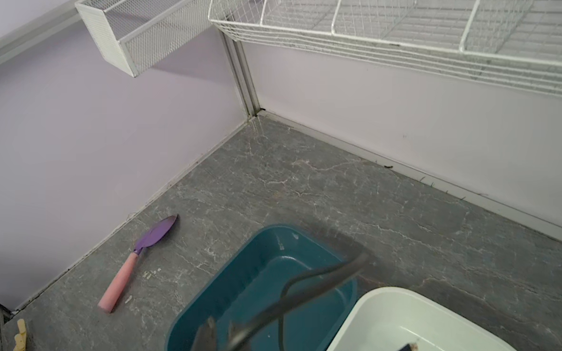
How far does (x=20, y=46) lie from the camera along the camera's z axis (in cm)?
43.7

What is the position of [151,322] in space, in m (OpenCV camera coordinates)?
(-0.211, 0.223, 0.497)

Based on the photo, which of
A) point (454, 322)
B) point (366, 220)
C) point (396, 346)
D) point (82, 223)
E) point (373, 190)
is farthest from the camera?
point (82, 223)

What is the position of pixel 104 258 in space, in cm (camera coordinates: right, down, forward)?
(-35.9, 16.0, 60.4)

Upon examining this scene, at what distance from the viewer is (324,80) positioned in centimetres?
63.8

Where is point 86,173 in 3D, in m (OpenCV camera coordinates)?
(-0.406, -0.003, 0.605)

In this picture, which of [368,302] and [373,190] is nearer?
[368,302]

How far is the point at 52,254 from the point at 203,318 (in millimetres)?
408

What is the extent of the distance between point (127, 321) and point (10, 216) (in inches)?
11.91

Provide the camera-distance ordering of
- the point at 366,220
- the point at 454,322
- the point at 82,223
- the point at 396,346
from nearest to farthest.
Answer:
the point at 454,322
the point at 396,346
the point at 366,220
the point at 82,223

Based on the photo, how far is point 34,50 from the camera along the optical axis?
46.9 centimetres

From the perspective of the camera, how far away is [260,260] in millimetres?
508

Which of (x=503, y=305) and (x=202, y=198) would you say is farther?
(x=202, y=198)

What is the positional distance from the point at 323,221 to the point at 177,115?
0.40 meters

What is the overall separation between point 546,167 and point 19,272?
890 millimetres

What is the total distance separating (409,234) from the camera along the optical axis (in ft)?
1.71

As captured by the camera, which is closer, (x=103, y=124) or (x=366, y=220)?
(x=366, y=220)

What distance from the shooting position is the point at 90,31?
0.50m

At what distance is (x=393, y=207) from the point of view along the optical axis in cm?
55.8

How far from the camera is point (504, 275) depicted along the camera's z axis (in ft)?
1.51

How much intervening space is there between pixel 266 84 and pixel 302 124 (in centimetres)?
12.5

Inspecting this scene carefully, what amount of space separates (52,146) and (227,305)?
1.408 feet

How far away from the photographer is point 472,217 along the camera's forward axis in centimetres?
52.2
